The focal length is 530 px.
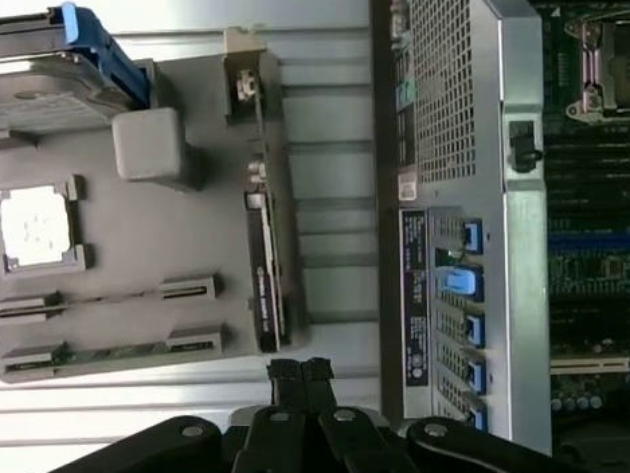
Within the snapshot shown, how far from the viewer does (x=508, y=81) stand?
8.18 inches

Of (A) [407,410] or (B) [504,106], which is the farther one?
(A) [407,410]

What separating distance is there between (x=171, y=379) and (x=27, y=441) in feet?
0.366

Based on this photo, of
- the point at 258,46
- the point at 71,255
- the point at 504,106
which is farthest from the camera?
the point at 71,255

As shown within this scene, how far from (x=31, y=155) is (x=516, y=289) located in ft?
1.008

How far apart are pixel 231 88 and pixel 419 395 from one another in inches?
9.31

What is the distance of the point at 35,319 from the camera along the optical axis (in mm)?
324

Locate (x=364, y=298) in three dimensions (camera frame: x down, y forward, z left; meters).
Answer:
(0.044, 0.380, -0.034)

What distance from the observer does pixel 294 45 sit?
0.366 meters

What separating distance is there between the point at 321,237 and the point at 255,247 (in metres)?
0.094

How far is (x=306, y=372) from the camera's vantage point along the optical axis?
14.7 centimetres

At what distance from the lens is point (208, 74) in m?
0.348

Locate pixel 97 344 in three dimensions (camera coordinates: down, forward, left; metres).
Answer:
(0.074, 0.352, 0.148)

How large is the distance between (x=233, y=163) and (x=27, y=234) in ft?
0.468

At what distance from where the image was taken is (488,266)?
227 millimetres

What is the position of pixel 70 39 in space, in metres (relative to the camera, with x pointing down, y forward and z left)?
(-0.076, 0.194, 0.094)

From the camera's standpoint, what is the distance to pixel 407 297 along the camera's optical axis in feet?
1.191

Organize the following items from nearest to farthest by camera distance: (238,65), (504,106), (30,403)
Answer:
(504,106) → (238,65) → (30,403)

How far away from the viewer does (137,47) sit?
1.166 feet

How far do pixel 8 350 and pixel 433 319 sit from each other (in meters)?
0.289

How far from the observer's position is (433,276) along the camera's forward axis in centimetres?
35.7

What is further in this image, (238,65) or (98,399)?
(98,399)

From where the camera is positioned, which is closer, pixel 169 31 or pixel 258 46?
pixel 258 46
